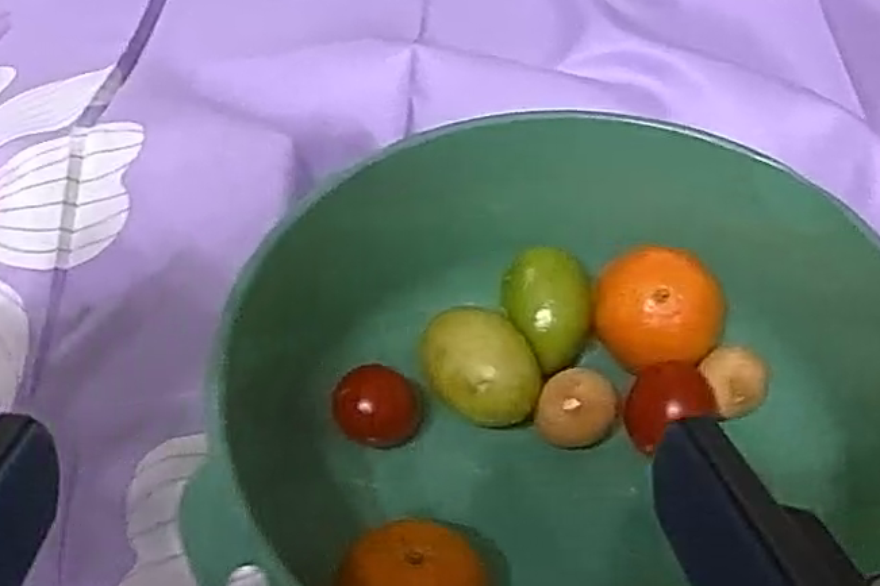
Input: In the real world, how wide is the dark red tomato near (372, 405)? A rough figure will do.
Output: about 0.03m
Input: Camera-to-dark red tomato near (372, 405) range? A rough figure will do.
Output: about 0.26m
